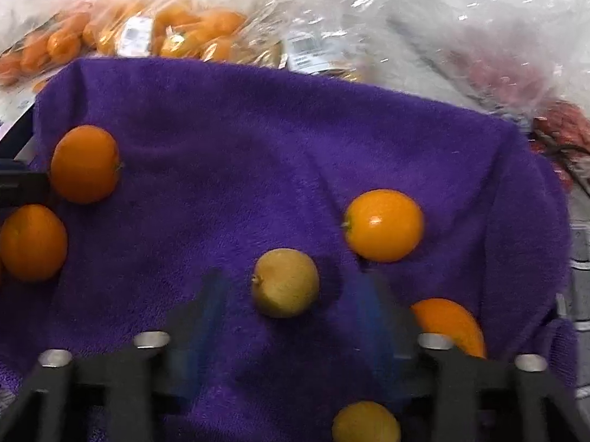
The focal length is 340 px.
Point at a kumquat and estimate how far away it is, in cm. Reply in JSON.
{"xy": [383, 224], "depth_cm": 13.4}
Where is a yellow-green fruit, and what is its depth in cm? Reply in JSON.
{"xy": [285, 281], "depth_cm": 12.2}
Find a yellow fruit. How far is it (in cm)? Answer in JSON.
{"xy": [366, 431], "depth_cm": 9.1}
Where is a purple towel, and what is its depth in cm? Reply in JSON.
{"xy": [260, 137], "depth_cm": 19.6}
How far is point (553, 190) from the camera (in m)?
0.143
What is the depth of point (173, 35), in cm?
23.0
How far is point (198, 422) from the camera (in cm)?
10.5
